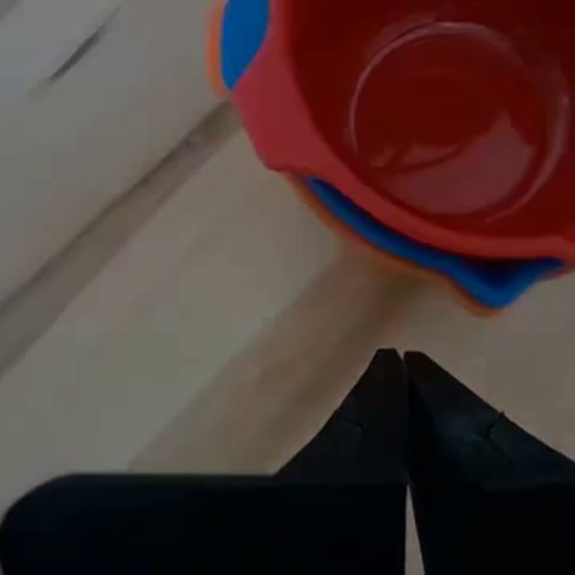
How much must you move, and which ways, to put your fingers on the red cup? 2.9 centimetres to the right, 5.2 centimetres up and 4.7 centimetres forward
